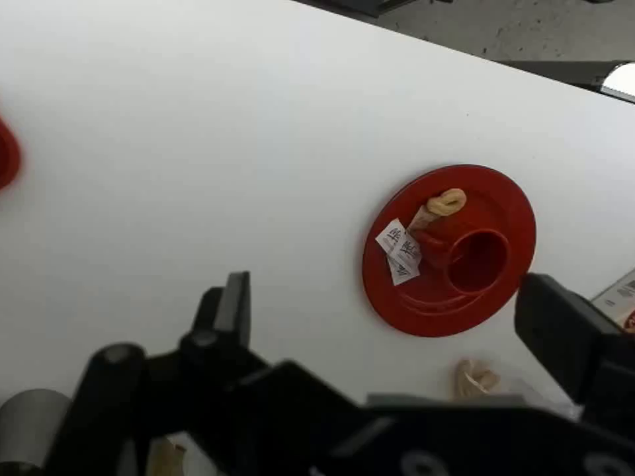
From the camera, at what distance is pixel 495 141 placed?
657mm

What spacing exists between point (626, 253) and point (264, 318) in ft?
1.831

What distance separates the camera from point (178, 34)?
0.527 metres

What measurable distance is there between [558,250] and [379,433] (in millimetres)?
743

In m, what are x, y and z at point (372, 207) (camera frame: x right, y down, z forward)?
(0.071, -0.040, 0.647)

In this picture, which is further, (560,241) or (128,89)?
(560,241)

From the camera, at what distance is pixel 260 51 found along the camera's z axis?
0.553 meters

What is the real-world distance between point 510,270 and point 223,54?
1.624 ft

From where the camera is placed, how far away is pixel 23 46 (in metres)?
0.496

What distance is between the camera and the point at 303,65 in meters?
0.569

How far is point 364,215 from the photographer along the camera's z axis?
648 mm

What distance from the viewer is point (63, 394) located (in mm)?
636

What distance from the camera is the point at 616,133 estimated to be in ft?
2.278

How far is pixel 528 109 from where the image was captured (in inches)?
25.69

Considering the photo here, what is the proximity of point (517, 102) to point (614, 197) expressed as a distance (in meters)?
0.221

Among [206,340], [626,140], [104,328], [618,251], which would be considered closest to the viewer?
[206,340]

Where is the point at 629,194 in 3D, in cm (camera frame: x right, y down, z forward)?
(45.1, -6.4, 73.2)

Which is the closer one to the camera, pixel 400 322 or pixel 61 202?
pixel 61 202

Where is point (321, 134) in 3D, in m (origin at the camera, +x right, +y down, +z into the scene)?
(0.005, -0.128, 0.599)

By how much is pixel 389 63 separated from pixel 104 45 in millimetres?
326

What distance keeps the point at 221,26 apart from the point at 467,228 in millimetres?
398

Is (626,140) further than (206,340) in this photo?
Yes

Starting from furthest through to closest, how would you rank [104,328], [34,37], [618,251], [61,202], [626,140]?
[618,251]
[626,140]
[104,328]
[61,202]
[34,37]
